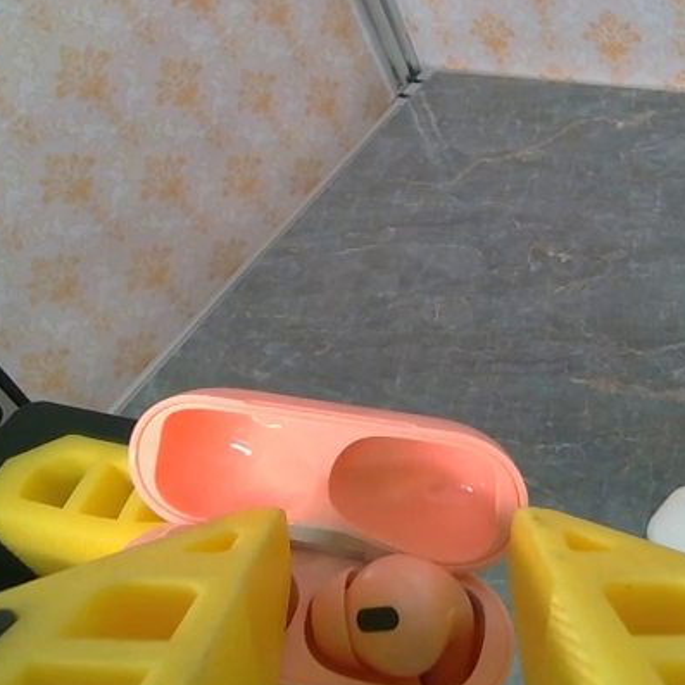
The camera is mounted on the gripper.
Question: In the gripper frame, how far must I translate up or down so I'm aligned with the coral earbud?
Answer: down: 2 mm

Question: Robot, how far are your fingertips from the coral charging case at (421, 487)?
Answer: 11 mm

